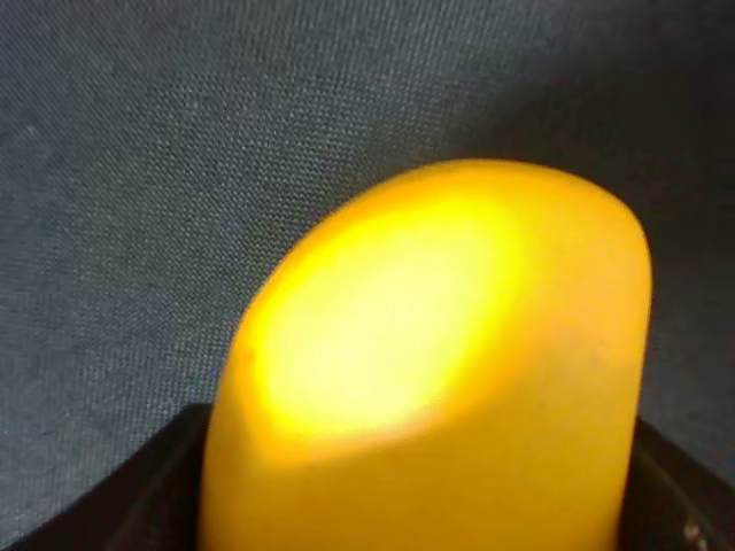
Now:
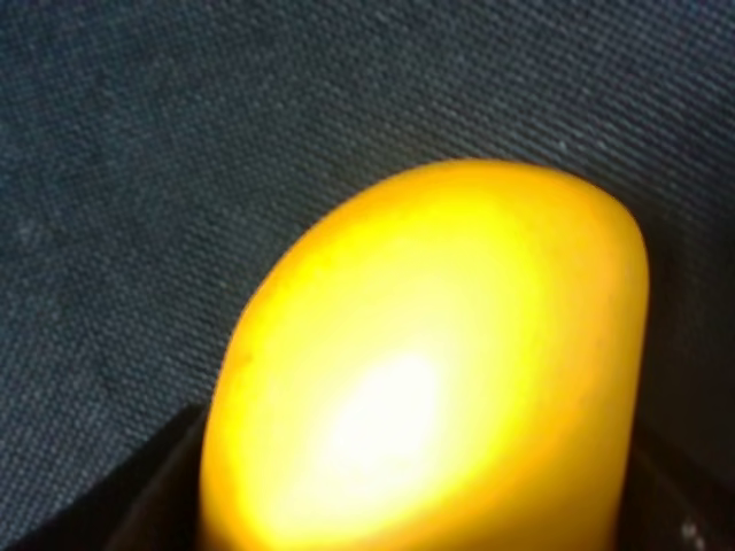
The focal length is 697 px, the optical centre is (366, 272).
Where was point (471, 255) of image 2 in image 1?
moved
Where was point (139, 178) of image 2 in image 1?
out of view
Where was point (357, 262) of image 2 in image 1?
moved
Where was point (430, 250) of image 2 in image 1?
moved
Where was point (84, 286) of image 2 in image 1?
out of view
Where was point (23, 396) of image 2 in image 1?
out of view
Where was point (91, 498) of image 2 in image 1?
on the gripper
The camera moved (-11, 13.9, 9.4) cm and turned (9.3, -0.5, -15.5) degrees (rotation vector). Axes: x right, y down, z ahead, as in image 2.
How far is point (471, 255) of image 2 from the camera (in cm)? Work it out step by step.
Match in image 1: it moved, so can't triangulate
Estimated depth ≈ 8.3 cm
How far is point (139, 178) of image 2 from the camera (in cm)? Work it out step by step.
Match in image 1: out of view, so can't triangulate
Estimated depth ≈ 13.1 cm
